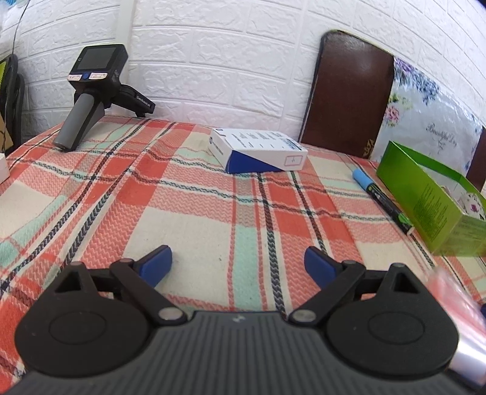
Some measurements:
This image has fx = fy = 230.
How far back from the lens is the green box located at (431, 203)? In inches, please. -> It's about 8.3 in away.
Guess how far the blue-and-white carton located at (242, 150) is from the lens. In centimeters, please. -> Somewhere near 24.9 cm.
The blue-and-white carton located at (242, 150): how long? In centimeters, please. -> About 12.8 cm, I think.
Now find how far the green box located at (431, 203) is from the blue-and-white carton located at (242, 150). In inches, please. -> approx 10.0 in
